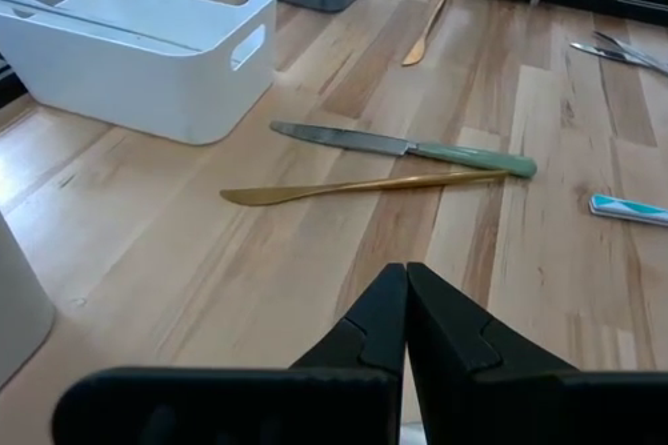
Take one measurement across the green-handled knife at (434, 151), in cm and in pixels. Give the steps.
Real size ≈ 21.5 cm
Edge pixels: (271, 126), (537, 168)
Size in pixels = √((537 − 271)² + (168 − 126)²) = 269 px
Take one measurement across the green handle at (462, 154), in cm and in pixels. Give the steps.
Real size ≈ 9.6 cm
Edge pixels: (416, 146), (536, 169)
Size in pixels = √((536 − 416)² + (169 − 146)²) = 122 px
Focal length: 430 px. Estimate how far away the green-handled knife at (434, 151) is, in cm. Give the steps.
Distance from the camera = focal length × real size ÷ size in pixels = 430 × 21.5 ÷ 269 = 34.4 cm
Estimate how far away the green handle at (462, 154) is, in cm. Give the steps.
Distance from the camera = focal length × real size ÷ size in pixels = 430 × 9.6 ÷ 122 = 33.8 cm
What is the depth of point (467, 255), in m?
0.280
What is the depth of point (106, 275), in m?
0.248
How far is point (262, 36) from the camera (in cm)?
34.9
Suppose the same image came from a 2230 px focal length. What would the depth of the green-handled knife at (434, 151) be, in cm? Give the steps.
Distance from the camera = focal length × real size ÷ size in pixels = 2230 × 21.5 ÷ 269 = 178.2 cm
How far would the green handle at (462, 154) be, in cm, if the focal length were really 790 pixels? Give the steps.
Distance from the camera = focal length × real size ÷ size in pixels = 790 × 9.6 ÷ 122 = 62.2 cm
